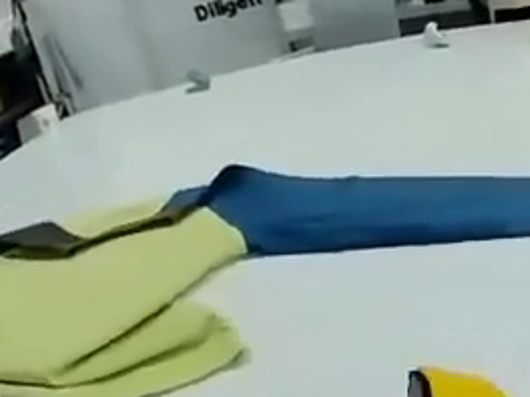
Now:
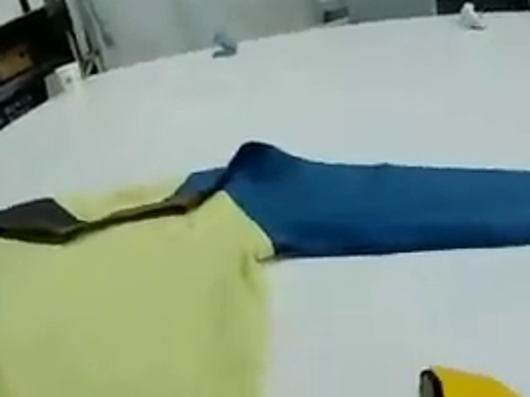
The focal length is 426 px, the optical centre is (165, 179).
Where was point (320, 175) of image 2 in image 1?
[291, 187]
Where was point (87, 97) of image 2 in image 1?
[65, 136]
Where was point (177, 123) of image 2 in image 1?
[157, 154]
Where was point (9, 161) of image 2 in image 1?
out of view
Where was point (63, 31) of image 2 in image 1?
[32, 74]
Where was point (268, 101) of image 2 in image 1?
[242, 128]
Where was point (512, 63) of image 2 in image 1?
[472, 72]
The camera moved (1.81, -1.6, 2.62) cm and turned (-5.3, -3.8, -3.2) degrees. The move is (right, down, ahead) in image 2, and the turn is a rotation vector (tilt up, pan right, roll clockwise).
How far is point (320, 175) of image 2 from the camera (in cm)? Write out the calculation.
Same point in image 1: (291, 187)
Lens distortion: too large to triangulate
Estimated depth ≈ 37.6 cm
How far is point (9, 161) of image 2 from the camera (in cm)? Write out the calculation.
Same point in image 1: out of view, so can't triangulate
Estimated depth ≈ 76.8 cm
